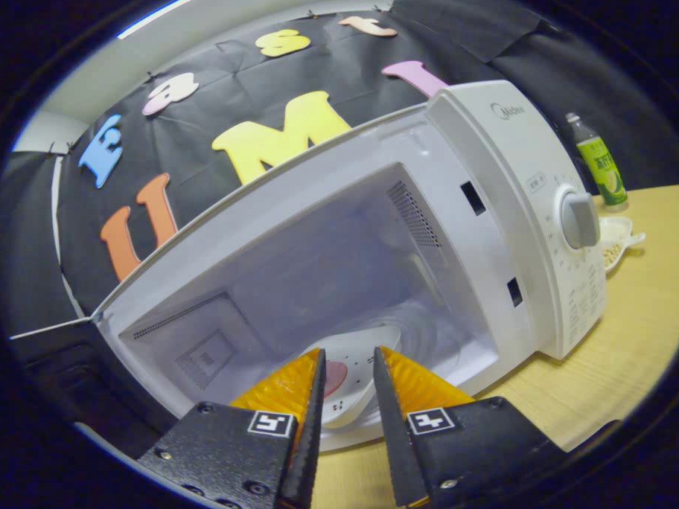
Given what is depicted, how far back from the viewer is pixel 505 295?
129 mm

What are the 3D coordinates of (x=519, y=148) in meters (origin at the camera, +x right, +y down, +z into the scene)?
(0.096, -0.064, 0.088)

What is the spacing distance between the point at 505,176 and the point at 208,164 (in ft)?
1.893

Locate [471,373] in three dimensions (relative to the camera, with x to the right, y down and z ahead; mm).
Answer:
(100, 102, 140)

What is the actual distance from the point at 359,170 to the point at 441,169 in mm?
48

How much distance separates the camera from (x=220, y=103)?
1.542ft

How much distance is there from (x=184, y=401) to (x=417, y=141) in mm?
294

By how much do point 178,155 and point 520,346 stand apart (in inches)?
29.26

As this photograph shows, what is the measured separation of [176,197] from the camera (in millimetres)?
458

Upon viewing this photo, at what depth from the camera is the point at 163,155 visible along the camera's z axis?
45.8 cm

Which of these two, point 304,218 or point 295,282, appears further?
point 295,282

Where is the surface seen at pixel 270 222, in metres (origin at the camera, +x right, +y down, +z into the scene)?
(-0.037, -0.020, 0.125)

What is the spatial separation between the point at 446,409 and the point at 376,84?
70.3 cm

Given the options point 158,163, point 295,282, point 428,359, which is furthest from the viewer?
point 158,163

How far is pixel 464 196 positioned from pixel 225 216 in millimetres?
138

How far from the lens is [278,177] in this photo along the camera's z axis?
12.2 centimetres

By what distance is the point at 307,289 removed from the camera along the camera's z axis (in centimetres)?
40.0

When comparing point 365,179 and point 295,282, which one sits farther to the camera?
point 295,282

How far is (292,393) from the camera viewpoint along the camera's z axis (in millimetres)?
87

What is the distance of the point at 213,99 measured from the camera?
1.535 ft

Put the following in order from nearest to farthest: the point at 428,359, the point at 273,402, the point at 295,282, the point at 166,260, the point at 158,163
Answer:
the point at 273,402, the point at 166,260, the point at 428,359, the point at 295,282, the point at 158,163

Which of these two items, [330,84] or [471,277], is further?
[330,84]

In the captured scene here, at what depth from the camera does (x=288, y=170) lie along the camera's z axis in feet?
0.398
